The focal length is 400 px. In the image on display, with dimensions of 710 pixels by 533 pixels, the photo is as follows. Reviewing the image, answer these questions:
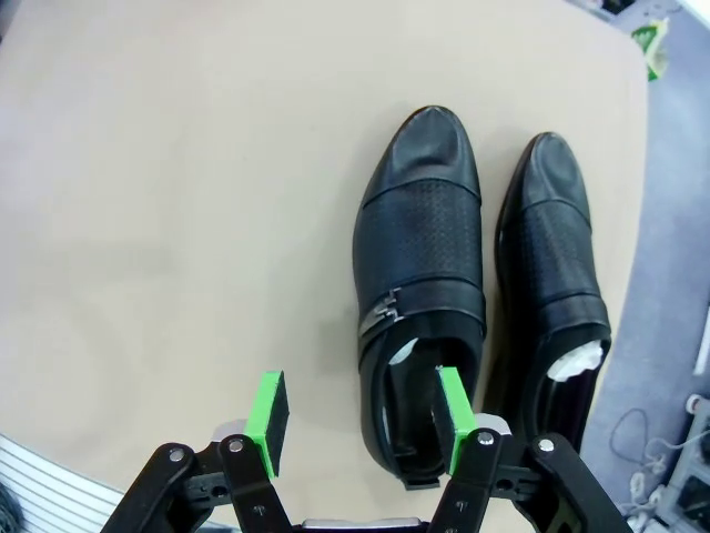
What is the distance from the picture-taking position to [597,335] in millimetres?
234

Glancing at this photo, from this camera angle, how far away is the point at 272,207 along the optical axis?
1.016 ft

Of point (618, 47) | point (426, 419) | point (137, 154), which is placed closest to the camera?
point (426, 419)

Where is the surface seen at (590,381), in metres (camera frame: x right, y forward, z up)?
(0.178, 0.261, -0.081)

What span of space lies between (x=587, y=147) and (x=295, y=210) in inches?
10.87

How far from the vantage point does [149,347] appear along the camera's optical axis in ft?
1.016

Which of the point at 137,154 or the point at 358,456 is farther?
the point at 358,456

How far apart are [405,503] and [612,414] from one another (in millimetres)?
1428

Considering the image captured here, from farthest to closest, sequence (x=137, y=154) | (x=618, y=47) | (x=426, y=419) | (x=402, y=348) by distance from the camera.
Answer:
(x=618, y=47) > (x=137, y=154) > (x=426, y=419) > (x=402, y=348)

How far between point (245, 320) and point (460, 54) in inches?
11.52

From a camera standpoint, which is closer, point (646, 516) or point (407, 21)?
point (407, 21)

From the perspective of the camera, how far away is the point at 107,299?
304mm

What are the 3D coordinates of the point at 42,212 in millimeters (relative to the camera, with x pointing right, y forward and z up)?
(-292, 293, 58)

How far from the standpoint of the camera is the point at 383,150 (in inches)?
12.31

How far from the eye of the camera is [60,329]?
30.2 cm

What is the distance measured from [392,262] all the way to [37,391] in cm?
37.0

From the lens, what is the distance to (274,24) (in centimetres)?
29.7

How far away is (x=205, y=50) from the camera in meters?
0.295

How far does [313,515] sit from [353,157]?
0.323 meters

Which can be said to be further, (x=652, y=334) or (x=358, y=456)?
(x=652, y=334)

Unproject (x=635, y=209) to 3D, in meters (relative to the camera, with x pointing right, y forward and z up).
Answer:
(0.281, 0.334, 0.065)

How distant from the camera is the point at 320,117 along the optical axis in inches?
12.09

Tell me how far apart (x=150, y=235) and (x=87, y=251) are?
2.65 inches
